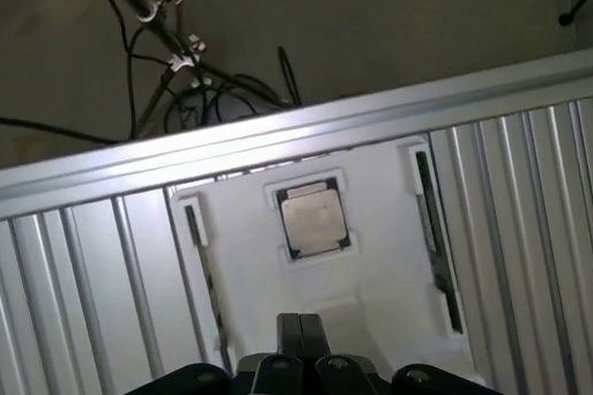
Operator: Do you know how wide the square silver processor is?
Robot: Around 4.2cm across.
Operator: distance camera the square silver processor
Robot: Its depth is about 32.4cm.
